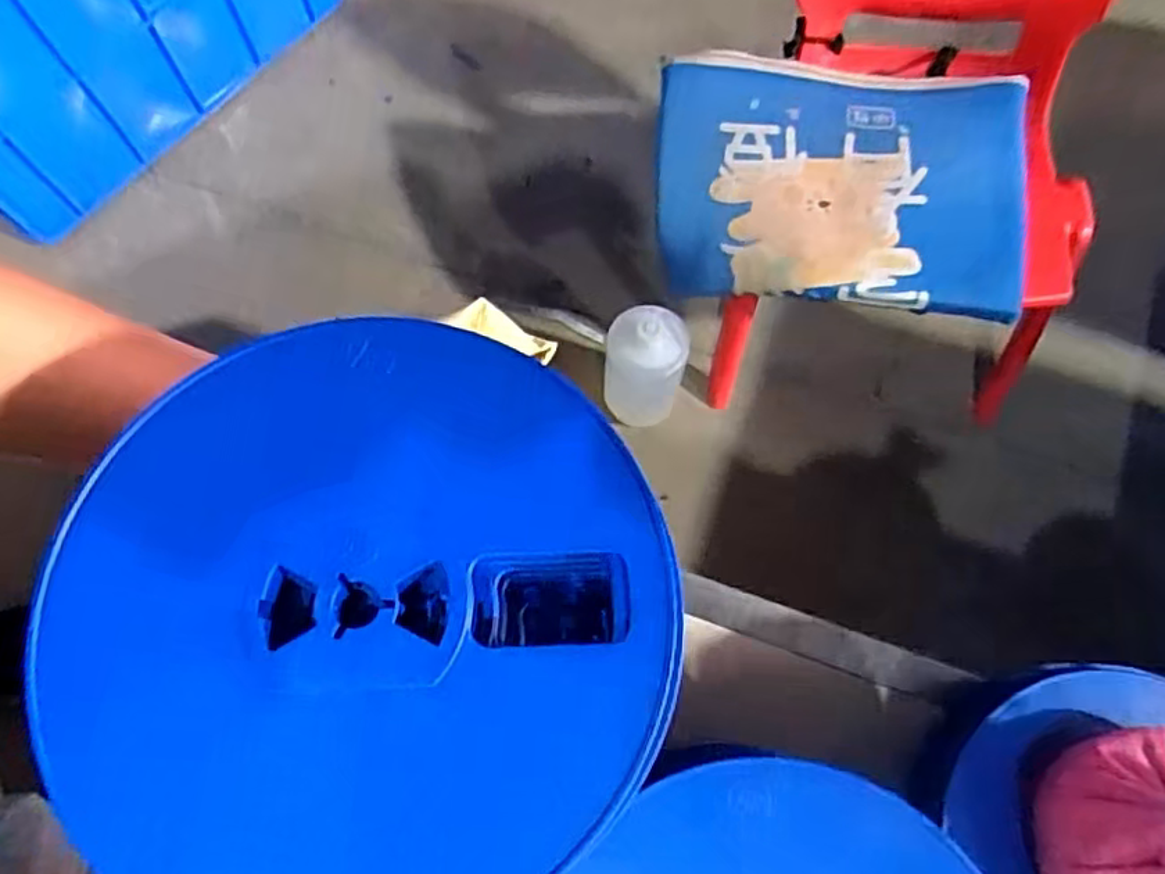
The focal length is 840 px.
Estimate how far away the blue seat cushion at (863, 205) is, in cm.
85.6
